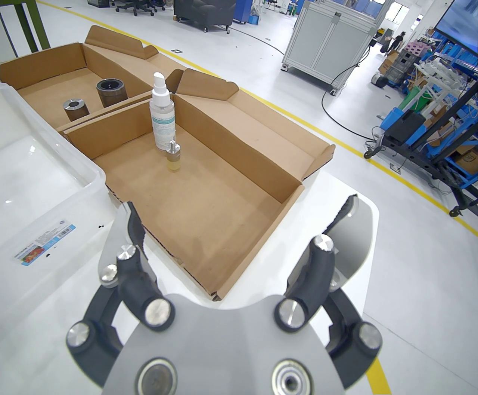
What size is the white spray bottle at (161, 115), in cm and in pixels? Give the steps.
True size ≈ 13.6 cm
Edge pixels: (158, 72), (165, 150)
Size in the image = √((165 − 158)² + (150 − 72)²) = 78 px
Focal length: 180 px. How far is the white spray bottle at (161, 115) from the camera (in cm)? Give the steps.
Depth = focal length × true size / size in the image = 180 × 13.6 / 78 = 31.4 cm
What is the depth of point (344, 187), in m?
0.42
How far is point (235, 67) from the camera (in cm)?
223.9
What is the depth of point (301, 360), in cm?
4.7
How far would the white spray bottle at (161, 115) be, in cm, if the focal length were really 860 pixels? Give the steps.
Depth = focal length × true size / size in the image = 860 × 13.6 / 78 = 149.9 cm
